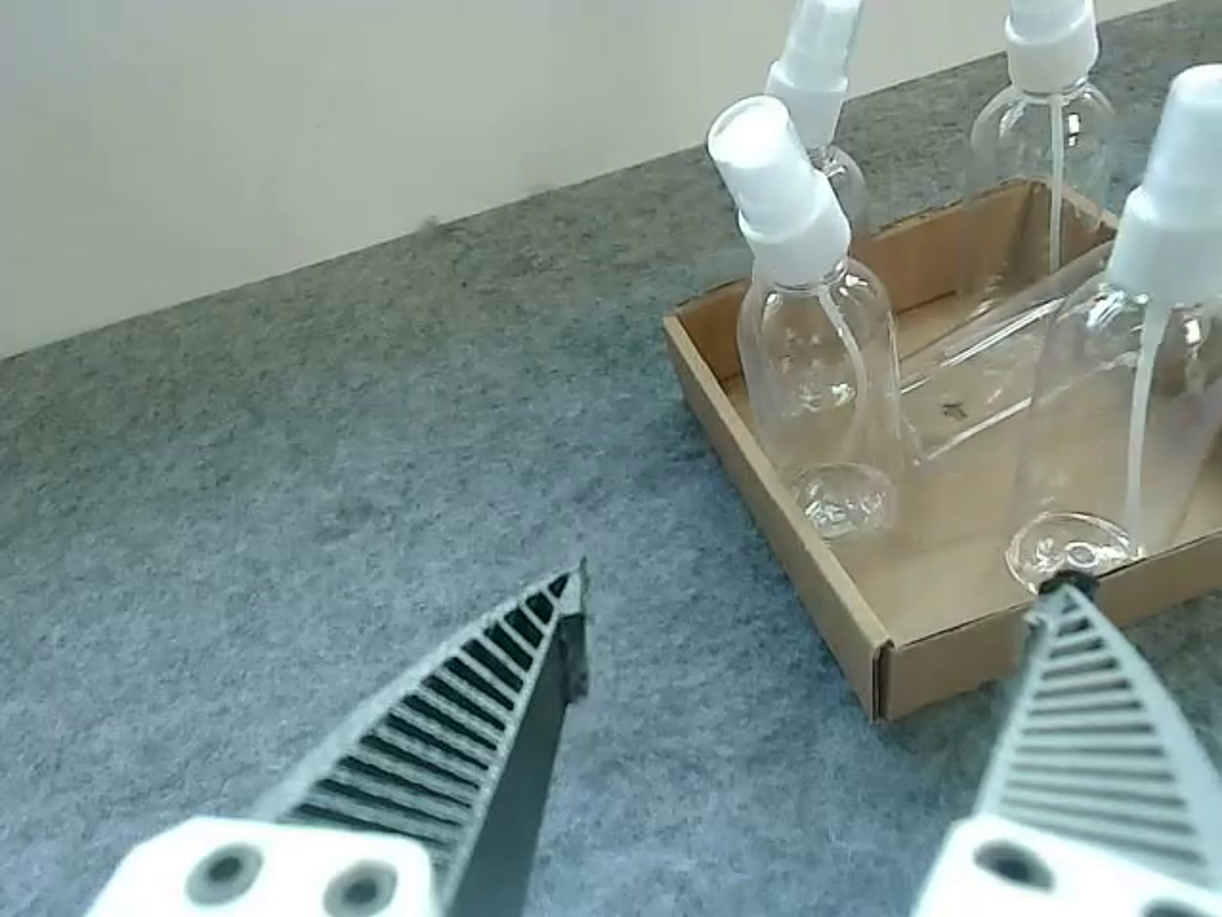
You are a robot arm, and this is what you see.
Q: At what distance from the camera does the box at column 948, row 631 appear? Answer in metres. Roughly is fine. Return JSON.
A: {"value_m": 0.20}
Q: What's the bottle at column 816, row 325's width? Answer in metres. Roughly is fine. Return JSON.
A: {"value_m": 0.04}
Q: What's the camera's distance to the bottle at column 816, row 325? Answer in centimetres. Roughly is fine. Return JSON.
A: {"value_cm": 22}
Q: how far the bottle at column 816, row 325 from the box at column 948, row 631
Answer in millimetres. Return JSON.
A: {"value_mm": 81}
